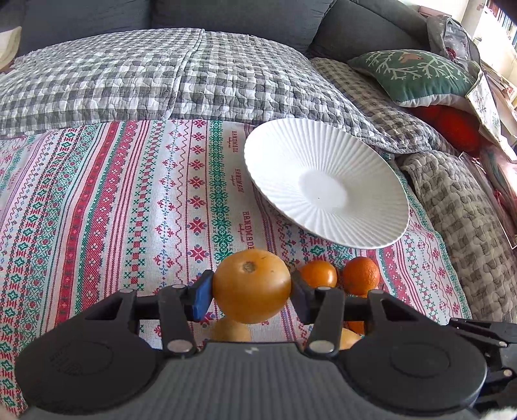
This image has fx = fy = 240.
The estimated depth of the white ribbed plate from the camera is 12.0in.
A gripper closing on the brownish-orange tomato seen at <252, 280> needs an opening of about 1.7in.
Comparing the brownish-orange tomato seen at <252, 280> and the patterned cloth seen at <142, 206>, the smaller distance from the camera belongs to the brownish-orange tomato.
